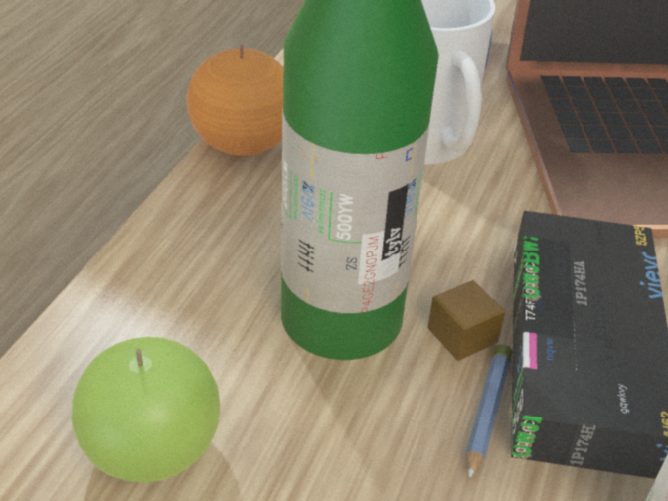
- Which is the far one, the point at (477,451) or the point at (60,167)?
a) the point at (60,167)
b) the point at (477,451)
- a
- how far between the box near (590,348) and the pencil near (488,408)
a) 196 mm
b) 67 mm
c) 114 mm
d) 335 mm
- b
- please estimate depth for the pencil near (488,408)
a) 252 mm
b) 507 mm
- b
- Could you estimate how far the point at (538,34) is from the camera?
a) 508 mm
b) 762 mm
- b
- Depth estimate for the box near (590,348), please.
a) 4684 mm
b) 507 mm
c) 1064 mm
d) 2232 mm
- b
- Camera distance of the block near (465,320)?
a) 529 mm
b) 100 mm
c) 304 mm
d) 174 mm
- a
